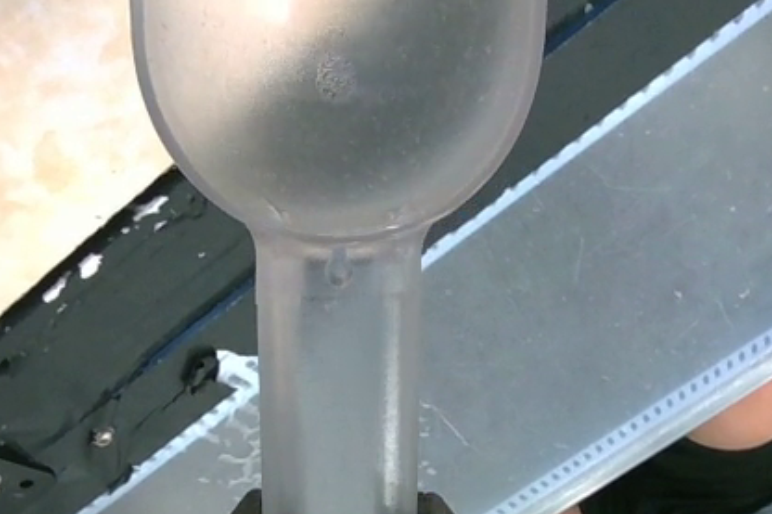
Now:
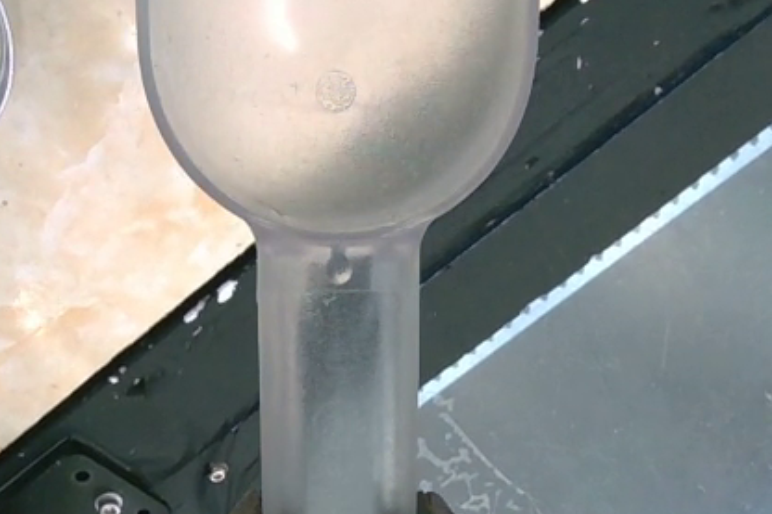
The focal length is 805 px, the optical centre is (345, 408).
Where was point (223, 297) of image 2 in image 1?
[87, 272]
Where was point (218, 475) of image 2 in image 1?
[103, 439]
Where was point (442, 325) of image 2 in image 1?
hidden
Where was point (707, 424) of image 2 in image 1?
[616, 324]
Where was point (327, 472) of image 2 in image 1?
moved
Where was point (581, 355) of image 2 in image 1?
[491, 280]
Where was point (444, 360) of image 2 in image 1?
hidden
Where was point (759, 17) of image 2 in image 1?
out of view
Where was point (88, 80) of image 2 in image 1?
out of view
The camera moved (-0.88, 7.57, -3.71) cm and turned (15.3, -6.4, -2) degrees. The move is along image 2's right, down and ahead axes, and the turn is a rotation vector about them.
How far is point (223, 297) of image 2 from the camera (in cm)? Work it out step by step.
In image 1: (87, 272)
Lens distortion: small
Corrected for the turn = (87, 272) rotated by (-15.3, 6.4, 2) degrees = (187, 482)
Disparity in y = 482 - 297 = 185 px
Pixels from centre = 482 - 408 = 74 px
Depth = (focal length × move down - pixels from centre × move ahead) / disparity = (805 × 7.57 - 74 × (-3.71)) / 185 = (6093.85 - (-274.54)) / 185 = 6368.39 / 185 = 34.4 cm
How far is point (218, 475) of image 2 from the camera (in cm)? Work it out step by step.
In image 1: (103, 439)
Lens distortion: small
Corrected for the turn = (103, 439) rotated by (-15.3, 6.4, 2) degrees = (185, 651)
Disparity in y = 651 - 475 = 176 px
Pixels from centre = 651 - 408 = 243 px
Depth = (focal length × move down - pixels from centre × move ahead) / disparity = (805 × 7.57 - 243 × (-3.71)) / 176 = (6093.85 - (-901.53)) / 176 = 6995.38 / 176 = 39.7 cm
